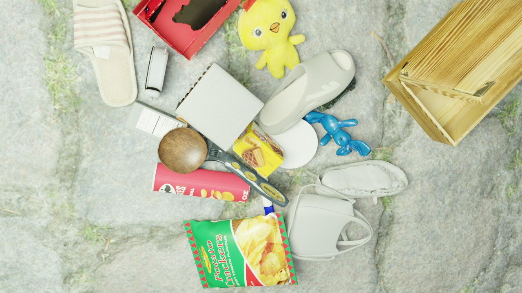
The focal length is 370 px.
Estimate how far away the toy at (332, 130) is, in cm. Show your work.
Endpoints: (302, 118), (370, 150)
Physical size ≈ 18.4 cm
Size in the image = √((370 − 302)² + (150 − 118)²) = 75 px
Distance from the camera = focal length × physical size ÷ size in the image = 370 × 18.4 ÷ 75 = 90.8 cm
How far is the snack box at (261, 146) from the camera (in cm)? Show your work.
Endpoints: (241, 133), (276, 168)
Physical size ≈ 11.6 cm
Size in the image = √((276 − 241)² + (168 − 133)²) = 49 px
Distance from the camera = focal length × physical size ÷ size in the image = 370 × 11.6 ÷ 49 = 87.6 cm
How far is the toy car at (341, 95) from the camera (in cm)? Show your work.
Endpoints: (320, 111), (356, 80)
Physical size ≈ 11.5 cm
Size in the image = √((356 − 320)² + (111 − 80)²) = 48 px
Distance from the camera = focal length × physical size ÷ size in the image = 370 × 11.5 ÷ 48 = 88.6 cm
